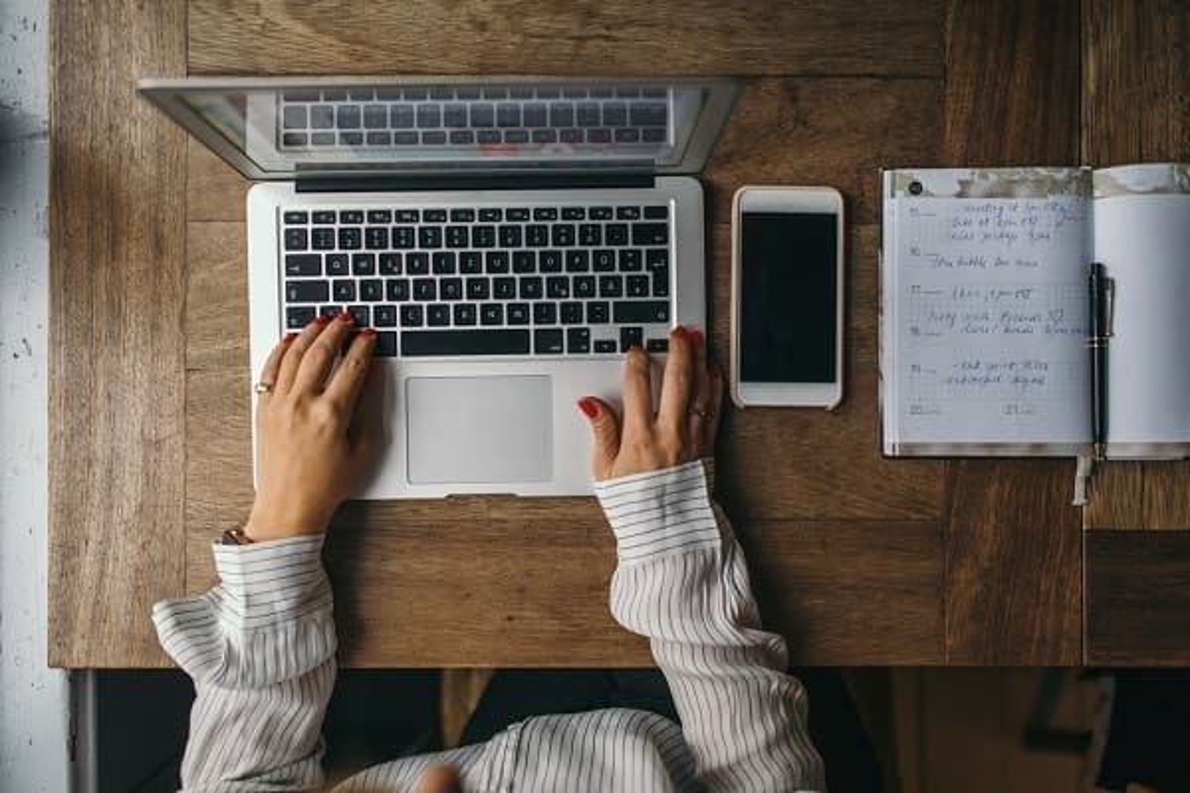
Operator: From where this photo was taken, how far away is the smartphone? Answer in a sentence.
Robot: From the lens, the smartphone is about 92.3 centimeters away.
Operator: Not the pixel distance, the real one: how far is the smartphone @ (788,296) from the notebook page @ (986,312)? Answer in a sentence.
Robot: The notebook page @ (986,312) lies at a distance from the smartphone @ (788,296) of about 13.7 centimeters.
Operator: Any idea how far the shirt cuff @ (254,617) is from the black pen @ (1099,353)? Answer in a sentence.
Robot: distance from the shirt cuff @ (254,617) to the black pen @ (1099,353) is roughly 59.6 centimeters
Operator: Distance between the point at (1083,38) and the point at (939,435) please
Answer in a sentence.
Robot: The distance from the point at (1083,38) to the point at (939,435) is 29.2 centimeters.
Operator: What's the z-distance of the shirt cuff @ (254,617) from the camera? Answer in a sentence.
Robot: In this image, the depth of the shirt cuff @ (254,617) is roughly 89.3 centimeters.
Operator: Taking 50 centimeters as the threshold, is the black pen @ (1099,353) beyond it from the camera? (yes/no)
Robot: yes
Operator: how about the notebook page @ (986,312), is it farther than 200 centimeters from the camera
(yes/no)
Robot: no
